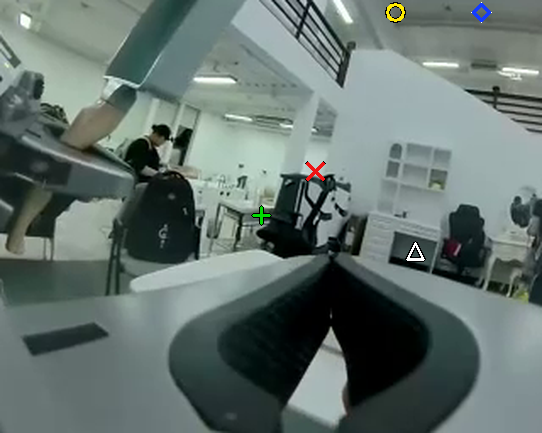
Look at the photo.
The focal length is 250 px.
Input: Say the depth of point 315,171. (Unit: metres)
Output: 6.70 metres.
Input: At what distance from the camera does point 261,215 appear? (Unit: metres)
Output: 3.37 metres.
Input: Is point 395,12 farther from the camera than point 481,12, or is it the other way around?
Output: Point 395,12.
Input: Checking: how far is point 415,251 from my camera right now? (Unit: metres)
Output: 3.49 metres.
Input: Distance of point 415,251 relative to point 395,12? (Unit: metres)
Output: 6.06 metres.
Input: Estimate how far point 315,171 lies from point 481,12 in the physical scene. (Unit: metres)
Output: 6.10 metres.
